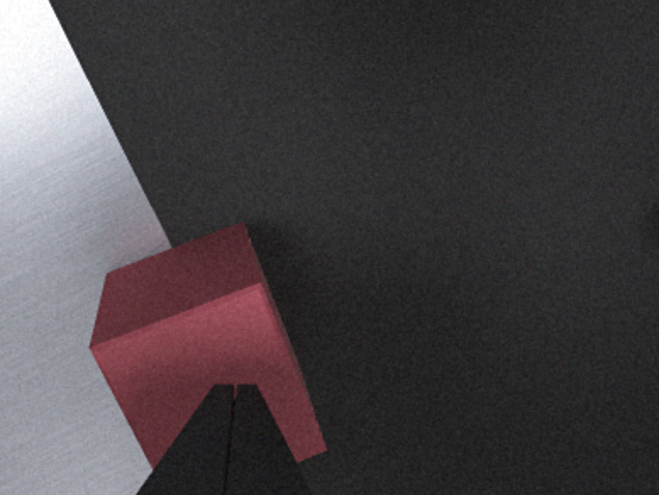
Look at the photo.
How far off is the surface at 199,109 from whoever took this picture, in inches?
Depth: 5.7 in.
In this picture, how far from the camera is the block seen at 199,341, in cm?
The camera is 12.8 cm from the block seen at 199,341.
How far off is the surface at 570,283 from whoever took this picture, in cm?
Its depth is about 18.7 cm.
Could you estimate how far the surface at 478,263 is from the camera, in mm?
About 178 mm.
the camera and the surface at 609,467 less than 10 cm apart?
no
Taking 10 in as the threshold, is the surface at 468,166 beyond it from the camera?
no
